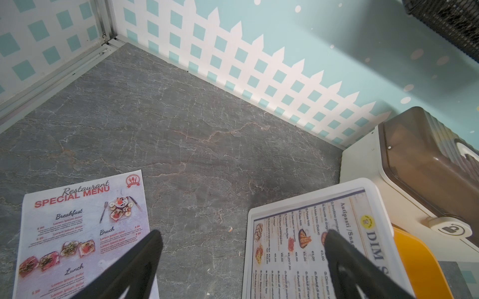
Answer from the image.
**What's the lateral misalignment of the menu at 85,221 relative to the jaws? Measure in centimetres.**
22.4 centimeters to the left

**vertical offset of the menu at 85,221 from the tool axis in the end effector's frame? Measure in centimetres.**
11.3 centimeters down

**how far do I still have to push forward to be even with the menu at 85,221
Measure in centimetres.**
10.6 centimeters

